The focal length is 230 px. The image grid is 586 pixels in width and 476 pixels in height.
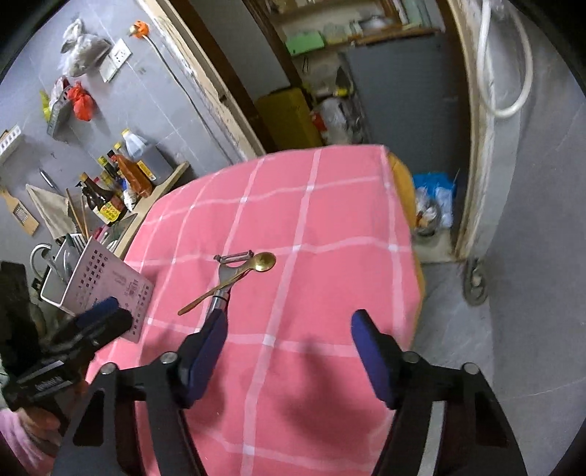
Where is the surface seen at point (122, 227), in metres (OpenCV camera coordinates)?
(-0.589, -0.096, 0.627)

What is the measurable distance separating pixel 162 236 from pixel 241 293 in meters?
0.241

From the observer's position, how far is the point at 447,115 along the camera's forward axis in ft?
2.030

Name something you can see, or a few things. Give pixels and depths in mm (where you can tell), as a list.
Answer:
- basket [99,289]: 218 mm
- peeler [223,278]: 253 mm
- grey floor [512,293]

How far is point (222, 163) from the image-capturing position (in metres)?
0.672

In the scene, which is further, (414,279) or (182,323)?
(182,323)

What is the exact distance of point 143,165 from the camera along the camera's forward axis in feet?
1.928

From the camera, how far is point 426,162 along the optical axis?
83.2cm

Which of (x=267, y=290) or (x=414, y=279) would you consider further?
(x=267, y=290)

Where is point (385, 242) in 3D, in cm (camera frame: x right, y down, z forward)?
(9.1, -1.2, 20.2)

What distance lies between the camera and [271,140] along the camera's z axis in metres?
0.711

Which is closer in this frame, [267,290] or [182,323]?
[267,290]

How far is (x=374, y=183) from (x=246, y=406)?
0.272 m

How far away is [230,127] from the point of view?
570mm

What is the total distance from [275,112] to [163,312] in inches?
56.96

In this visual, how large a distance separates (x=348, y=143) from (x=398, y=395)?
1563 mm

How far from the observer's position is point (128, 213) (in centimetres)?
68.6

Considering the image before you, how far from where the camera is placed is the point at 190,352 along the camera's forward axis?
7.9 cm
